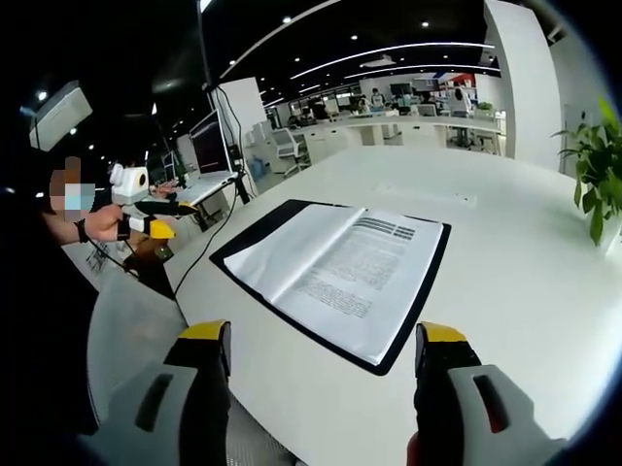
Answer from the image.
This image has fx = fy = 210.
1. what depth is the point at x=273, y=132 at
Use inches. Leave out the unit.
126.4
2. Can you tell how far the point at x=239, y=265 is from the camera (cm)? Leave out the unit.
41.4
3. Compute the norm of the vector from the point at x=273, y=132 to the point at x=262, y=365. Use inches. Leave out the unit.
144.7
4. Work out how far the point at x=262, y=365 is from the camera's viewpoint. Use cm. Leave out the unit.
22.2
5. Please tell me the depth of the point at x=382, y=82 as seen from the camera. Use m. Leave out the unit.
4.356
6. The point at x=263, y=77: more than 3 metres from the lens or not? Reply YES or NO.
YES
